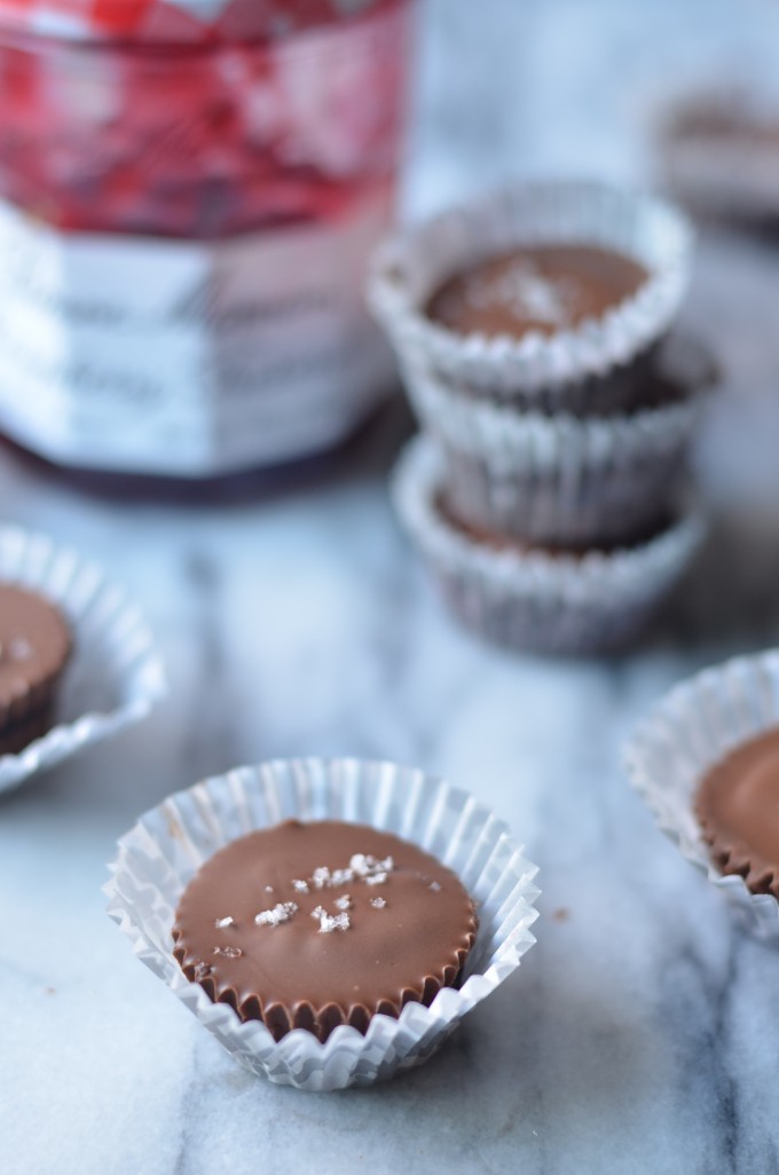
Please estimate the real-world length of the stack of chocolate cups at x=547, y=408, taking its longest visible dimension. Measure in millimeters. 59mm.
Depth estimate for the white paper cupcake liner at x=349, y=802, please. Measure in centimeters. 25.9cm.
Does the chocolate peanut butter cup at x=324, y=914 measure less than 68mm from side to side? Yes.
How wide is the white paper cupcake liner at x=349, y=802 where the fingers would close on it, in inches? 1.8in.
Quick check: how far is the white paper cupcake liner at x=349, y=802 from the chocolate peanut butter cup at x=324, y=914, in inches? 0.9in.
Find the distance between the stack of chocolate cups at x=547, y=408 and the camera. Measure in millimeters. 286mm.
